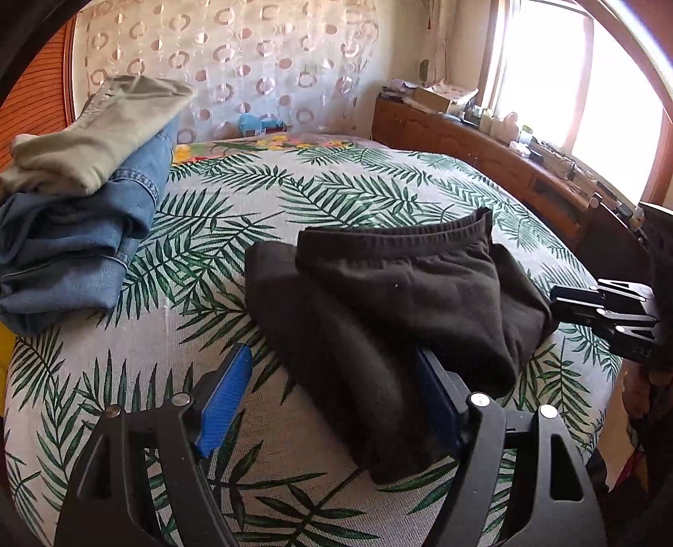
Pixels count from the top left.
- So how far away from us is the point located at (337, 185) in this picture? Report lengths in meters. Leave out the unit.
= 0.261
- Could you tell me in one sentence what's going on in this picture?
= Black gripper jaws reach toward a dark folded garment on a leaf-patterned cloth, with more folded clothes stacked on the left and a bright window in the background.
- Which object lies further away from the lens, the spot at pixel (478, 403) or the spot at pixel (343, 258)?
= spot at pixel (343, 258)
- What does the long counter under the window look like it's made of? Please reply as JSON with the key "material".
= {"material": "wood"}
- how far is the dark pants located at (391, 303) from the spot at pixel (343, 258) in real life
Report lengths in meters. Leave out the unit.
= 0.029
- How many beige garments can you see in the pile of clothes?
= Just one
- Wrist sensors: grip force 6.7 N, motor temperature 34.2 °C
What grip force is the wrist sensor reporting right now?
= 6.7 N
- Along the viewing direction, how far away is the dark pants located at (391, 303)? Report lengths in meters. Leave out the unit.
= 0.105
